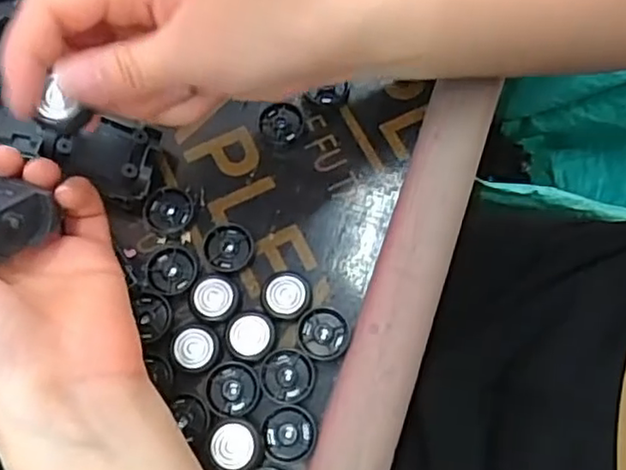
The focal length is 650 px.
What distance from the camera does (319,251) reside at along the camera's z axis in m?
0.318

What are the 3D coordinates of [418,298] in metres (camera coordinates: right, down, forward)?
(0.048, 0.029, 0.297)

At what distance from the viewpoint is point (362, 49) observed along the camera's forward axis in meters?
0.266

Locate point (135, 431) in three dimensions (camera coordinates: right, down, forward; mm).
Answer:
(-61, 68, 222)

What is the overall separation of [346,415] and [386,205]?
0.105 m

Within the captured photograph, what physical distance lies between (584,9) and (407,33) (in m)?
0.099

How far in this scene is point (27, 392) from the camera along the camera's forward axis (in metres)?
0.209

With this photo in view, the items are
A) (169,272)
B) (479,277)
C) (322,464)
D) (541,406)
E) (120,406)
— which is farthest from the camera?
(479,277)

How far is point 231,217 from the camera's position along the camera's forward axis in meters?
0.326

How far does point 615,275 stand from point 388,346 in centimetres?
20.0

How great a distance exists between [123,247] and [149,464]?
0.130 meters

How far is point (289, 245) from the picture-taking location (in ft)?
1.048

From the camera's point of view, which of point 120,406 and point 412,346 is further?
point 412,346

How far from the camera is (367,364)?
0.287 m

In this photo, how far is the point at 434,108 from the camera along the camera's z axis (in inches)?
13.02

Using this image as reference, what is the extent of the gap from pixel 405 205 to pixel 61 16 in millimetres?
172

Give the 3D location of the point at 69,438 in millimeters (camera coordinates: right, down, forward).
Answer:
(-79, 66, 210)

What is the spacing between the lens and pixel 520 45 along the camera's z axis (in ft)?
1.018

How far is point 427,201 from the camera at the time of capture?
0.313 meters

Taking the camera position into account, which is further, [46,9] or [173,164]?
[173,164]

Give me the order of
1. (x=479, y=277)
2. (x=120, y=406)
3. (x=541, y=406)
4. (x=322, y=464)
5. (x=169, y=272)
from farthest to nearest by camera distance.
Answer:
(x=479, y=277), (x=541, y=406), (x=169, y=272), (x=322, y=464), (x=120, y=406)

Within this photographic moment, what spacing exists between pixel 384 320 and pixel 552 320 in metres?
0.159

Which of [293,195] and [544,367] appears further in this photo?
[544,367]
